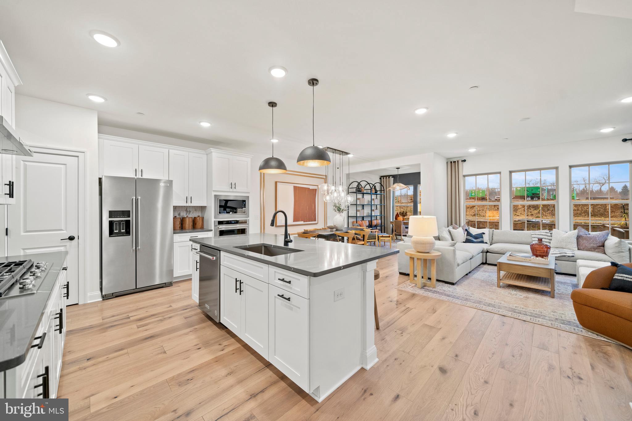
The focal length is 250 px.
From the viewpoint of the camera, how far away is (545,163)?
18.7 ft

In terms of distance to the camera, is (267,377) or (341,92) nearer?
(267,377)

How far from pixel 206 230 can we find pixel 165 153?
1.50 meters

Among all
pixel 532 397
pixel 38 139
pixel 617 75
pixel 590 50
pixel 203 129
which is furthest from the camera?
pixel 203 129

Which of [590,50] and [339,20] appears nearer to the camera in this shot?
[339,20]

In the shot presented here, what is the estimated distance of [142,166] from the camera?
161 inches

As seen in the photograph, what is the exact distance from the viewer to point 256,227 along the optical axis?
19.9 feet

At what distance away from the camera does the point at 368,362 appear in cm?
204

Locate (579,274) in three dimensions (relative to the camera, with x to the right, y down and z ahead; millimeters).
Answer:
(3485, 848, 3350)

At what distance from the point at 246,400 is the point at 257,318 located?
56cm

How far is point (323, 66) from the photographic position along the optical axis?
7.99ft

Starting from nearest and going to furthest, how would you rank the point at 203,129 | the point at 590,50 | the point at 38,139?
1. the point at 590,50
2. the point at 38,139
3. the point at 203,129

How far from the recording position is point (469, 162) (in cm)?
671

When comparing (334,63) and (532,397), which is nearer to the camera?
(532,397)

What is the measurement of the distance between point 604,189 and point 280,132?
6.67m

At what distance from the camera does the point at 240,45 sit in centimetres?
213

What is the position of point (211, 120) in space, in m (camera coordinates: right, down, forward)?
(-1.63, -1.40, 3.94)

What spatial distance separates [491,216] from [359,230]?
3.45m

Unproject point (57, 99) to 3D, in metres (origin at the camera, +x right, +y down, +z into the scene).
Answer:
(-3.18, -1.36, 3.12)

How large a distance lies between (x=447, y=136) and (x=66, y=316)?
6311 millimetres

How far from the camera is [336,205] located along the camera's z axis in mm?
7594

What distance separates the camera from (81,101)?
3191mm

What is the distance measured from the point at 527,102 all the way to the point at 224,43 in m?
3.69
